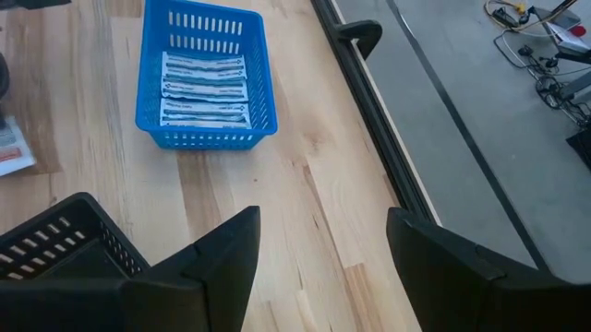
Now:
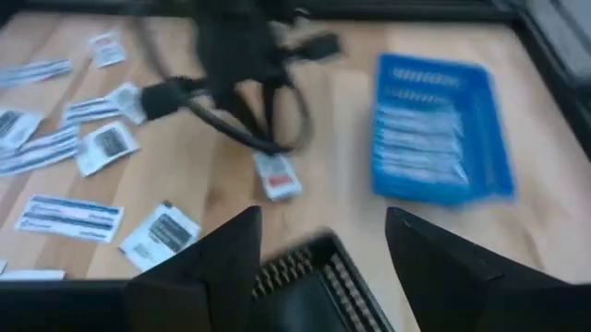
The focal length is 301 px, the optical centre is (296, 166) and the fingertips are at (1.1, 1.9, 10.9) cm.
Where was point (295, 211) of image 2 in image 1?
[67, 183]
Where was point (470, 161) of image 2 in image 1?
[255, 107]
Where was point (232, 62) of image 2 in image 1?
out of view
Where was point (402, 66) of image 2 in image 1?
[176, 11]
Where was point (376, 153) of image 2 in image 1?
[160, 108]
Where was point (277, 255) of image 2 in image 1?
[16, 234]
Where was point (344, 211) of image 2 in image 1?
[131, 172]
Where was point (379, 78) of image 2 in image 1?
[145, 24]
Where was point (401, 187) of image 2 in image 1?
[186, 140]
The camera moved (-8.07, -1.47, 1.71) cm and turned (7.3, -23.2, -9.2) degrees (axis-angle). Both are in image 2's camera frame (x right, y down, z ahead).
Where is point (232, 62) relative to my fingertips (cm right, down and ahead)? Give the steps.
In image 1: out of view, so can't triangulate
Estimated depth: about 21.2 cm
Right of the camera = (x - centre x) * depth / focal length = (232 - 296) * 21.2 / 301 = -4.5 cm
Down from the camera = (y - centre y) * depth / focal length = (62 - 166) * 21.2 / 301 = -7.3 cm
From the fingertips = (right, down, depth) - fingertips = (-4.5, -7.3, 21.2) - (1.1, 1.9, 10.9) = (-5.6, -9.2, 10.3) cm
If I closed now, would that point be between the fingertips? no
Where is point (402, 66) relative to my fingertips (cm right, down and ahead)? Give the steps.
In image 1: (176, 11)
Lens distortion: small
Corrected for the turn = (176, 11) rotated by (-7.3, 23.2, 9.2) degrees = (326, 58)
Shift in x = 326 - 402 = -76 px
Pixels from centre = 326 - 296 = 30 px
Depth = (focal length * move right - pixels from centre * move ahead) / shift = (301 * (-8.07) - 30 * 1.71) / (-76) = (-2429.07 - 51.3) / (-76) = -2480.37 / (-76) = 32.6 cm
Right of the camera = (x - centre x) * depth / focal length = (402 - 296) * 32.6 / 301 = 11.5 cm
Down from the camera = (y - centre y) * depth / focal length = (66 - 166) * 32.6 / 301 = -10.8 cm
From the fingertips = (right, down, depth) - fingertips = (11.5, -10.8, 32.6) - (1.1, 1.9, 10.9) = (10.4, -12.7, 21.7) cm
If I closed now, would that point be between the fingertips? no
